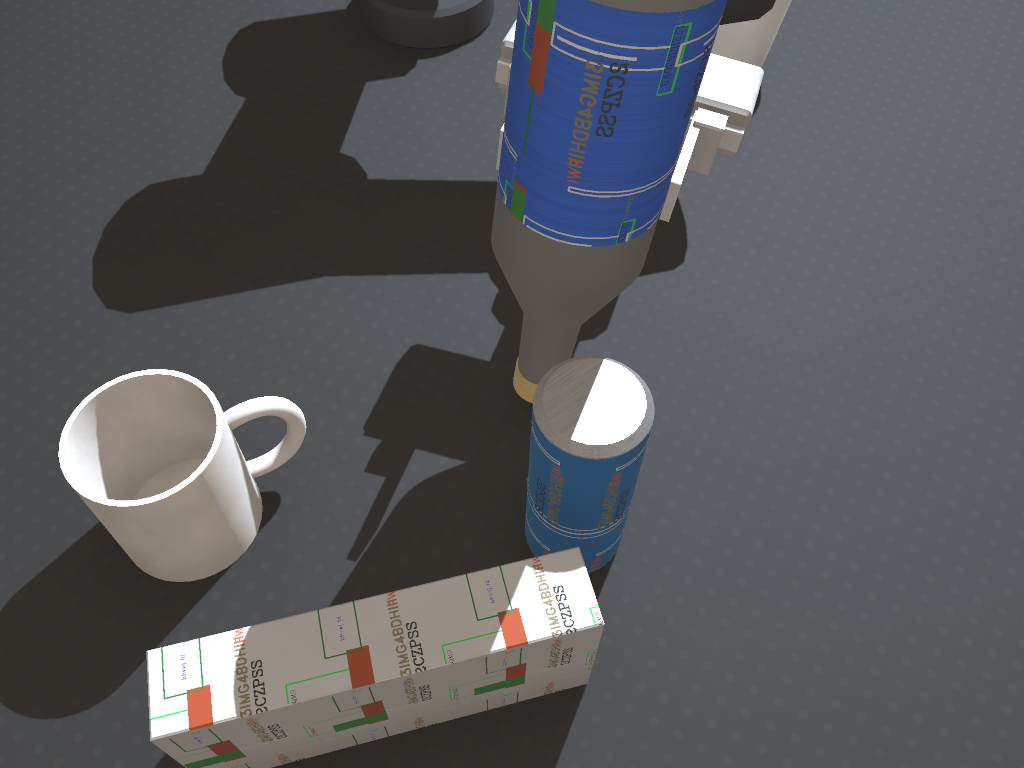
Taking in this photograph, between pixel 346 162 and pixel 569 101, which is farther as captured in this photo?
pixel 346 162

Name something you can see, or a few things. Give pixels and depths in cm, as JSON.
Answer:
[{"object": "box", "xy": [375, 665], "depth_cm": 37.5}, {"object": "mug", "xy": [159, 451], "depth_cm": 50.6}]

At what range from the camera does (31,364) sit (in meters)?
0.564

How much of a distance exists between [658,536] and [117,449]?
29.3 cm

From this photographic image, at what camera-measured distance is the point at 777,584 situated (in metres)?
0.491

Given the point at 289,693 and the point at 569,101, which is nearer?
the point at 569,101

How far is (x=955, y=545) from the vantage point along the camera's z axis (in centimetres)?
50.5

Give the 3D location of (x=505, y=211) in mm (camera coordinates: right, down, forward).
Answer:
(-3, -77, 407)

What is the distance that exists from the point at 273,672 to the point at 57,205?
1.386 feet

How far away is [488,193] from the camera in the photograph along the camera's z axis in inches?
25.70

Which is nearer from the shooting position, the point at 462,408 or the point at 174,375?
the point at 174,375

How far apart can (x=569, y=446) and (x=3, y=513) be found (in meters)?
0.333

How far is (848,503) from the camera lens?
0.519 m

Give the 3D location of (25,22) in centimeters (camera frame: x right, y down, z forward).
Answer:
(-40.2, -29.9, 75.5)

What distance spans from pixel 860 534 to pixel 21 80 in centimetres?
69.1

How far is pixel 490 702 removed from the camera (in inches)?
17.37

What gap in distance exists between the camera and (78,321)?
0.583m

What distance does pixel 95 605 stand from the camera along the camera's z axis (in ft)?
1.571
